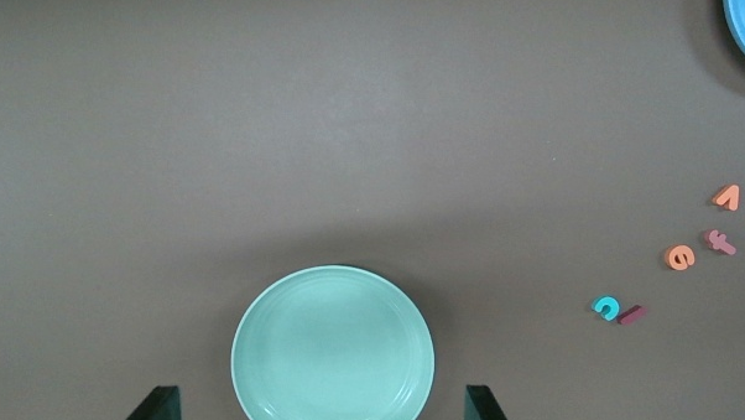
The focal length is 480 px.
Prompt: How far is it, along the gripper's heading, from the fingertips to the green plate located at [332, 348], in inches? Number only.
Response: 12.3

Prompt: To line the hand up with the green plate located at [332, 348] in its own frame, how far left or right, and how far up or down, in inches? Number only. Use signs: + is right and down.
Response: [-0.5, 4.0]

